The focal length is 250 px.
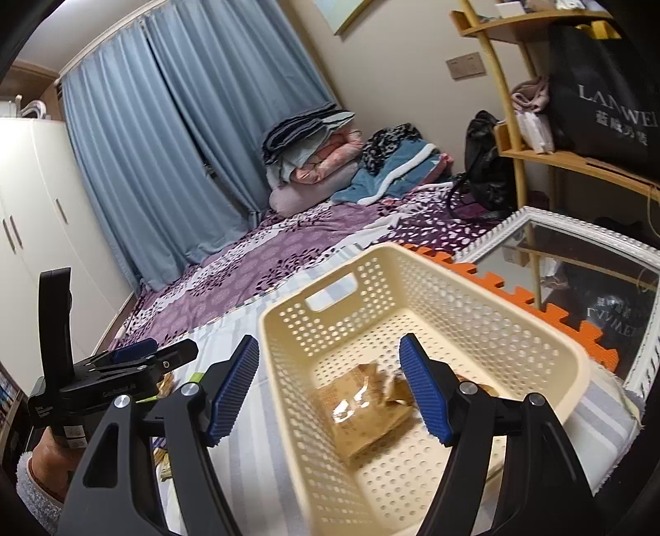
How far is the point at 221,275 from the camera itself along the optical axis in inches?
45.21

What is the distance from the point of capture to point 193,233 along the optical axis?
4.920ft

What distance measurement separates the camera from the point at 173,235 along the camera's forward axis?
4.703 ft

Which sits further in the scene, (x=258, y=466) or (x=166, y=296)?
(x=166, y=296)

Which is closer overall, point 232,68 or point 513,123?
point 513,123

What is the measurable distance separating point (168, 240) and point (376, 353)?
63.89 inches

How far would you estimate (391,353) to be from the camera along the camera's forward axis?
0.30 m

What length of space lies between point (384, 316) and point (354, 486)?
237 millimetres

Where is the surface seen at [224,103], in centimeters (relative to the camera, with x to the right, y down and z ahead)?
(-69.3, -111.1, 129.6)

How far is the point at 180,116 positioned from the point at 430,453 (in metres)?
1.84

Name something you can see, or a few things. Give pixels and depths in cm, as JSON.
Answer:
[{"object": "cream basket", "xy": [536, 330], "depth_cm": 13.0}]

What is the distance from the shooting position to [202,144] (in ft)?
4.17

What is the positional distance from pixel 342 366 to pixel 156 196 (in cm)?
160.1

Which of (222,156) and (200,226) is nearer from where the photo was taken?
(222,156)

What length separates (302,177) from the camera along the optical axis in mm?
1288

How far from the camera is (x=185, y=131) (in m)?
1.20

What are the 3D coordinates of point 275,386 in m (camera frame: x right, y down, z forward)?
(-0.045, 0.096, 0.194)

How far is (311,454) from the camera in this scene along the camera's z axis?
151 mm
